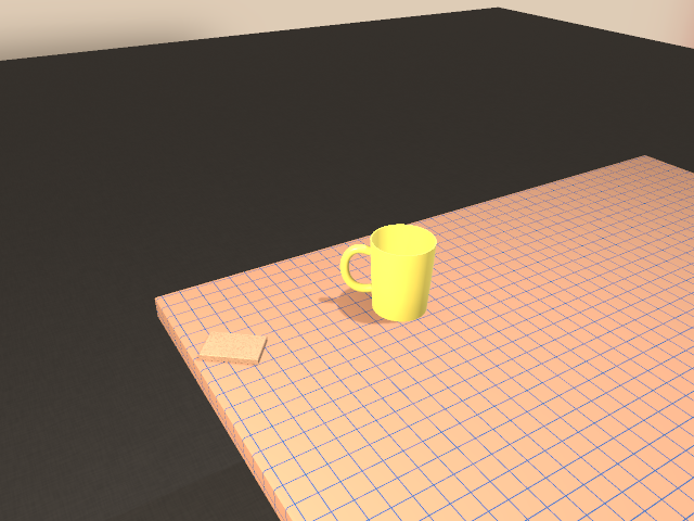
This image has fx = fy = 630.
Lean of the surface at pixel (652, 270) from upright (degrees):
90 degrees
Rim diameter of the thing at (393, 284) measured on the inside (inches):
3 inches
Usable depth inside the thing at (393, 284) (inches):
3 inches
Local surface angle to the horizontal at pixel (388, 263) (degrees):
88 degrees
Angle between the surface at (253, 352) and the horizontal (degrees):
1 degree
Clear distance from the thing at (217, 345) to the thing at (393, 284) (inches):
4 inches
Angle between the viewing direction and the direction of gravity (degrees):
59 degrees
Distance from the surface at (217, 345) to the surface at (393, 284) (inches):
8 inches
